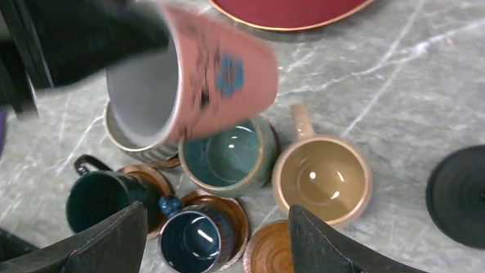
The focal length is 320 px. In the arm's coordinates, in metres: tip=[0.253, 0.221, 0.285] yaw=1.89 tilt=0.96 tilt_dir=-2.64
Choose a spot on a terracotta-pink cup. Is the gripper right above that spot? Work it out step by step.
Terracotta-pink cup: at (191, 89)
Spot straight below the gripper: (281, 197)
Offset right in the picture ≈ -0.016 m
Offset up in the picture ≈ 0.061 m
Picture right, in the arm's axes = (cos(yaw), sin(yaw)) = (cos(1.89), sin(1.89)) = (-0.314, 0.949)
Picture up, in the arm's axes = (-sin(yaw), cos(yaw)) = (-0.949, -0.314)
Move = offset right × picture right + offset up × picture up = -0.016 × (-0.314, 0.949) + 0.061 × (-0.949, -0.314) = (-0.053, -0.034) m
Target = tip + move = (0.253, 0.221) + (-0.053, -0.034) = (0.200, 0.187) m
Length of the move = √((-0.053)² + (-0.034)²) = 0.063 m
Lined up (within 0.02 m)? 0.063 ≥ 0.02, so no
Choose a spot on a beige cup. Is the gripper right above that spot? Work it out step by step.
Beige cup: at (321, 174)
Spot straight below the gripper: (281, 197)
Offset right in the picture ≈ 0.050 m
Offset up in the picture ≈ 0.028 m
Picture right, in the arm's axes = (cos(yaw), sin(yaw)) = (cos(1.89), sin(1.89)) = (-0.314, 0.949)
Picture up, in the arm's axes = (-sin(yaw), cos(yaw)) = (-0.949, -0.314)
Move = offset right × picture right + offset up × picture up = 0.050 × (-0.314, 0.949) + 0.028 × (-0.949, -0.314) = (-0.042, 0.039) m
Target = tip + move = (0.253, 0.221) + (-0.042, 0.039) = (0.211, 0.260) m
Length of the move = √((-0.042)² + 0.039²) = 0.057 m
Lined up (within 0.02 m)? 0.057 ≥ 0.02, so no
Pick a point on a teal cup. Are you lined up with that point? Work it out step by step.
Teal cup: at (102, 192)
Spot straight below the gripper: (281, 197)
Offset right in the picture ≈ -0.222 m
Offset up in the picture ≈ 0.007 m
Picture right, in the arm's axes = (cos(yaw), sin(yaw)) = (cos(1.89), sin(1.89)) = (-0.314, 0.949)
Picture up, in the arm's axes = (-sin(yaw), cos(yaw)) = (-0.949, -0.314)
Move = offset right × picture right + offset up × picture up = -0.222 × (-0.314, 0.949) + 0.007 × (-0.949, -0.314) = (0.063, -0.213) m
Target = tip + move = (0.253, 0.221) + (0.063, -0.213) = (0.316, 0.008) m
Length of the move = √(0.063² + (-0.213)²) = 0.222 m
Lined up (within 0.02 m)? 0.222 ≥ 0.02, so no
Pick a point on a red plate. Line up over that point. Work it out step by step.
Red plate: at (270, 2)
Spot straight below the gripper: (281, 197)
Offset right in the picture ≈ -0.010 m
Offset up in the picture ≈ 0.256 m
Picture right, in the arm's axes = (cos(yaw), sin(yaw)) = (cos(1.89), sin(1.89)) = (-0.314, 0.949)
Picture up, in the arm's axes = (-sin(yaw), cos(yaw)) = (-0.949, -0.314)
Move = offset right × picture right + offset up × picture up = -0.010 × (-0.314, 0.949) + 0.256 × (-0.949, -0.314) = (-0.240, -0.090) m
Target = tip + move = (0.253, 0.221) + (-0.240, -0.090) = (0.013, 0.131) m
Length of the move = √((-0.240)² + (-0.090)²) = 0.256 m
Already lined up (within 0.02 m)? 0.256 ≥ 0.02, so no
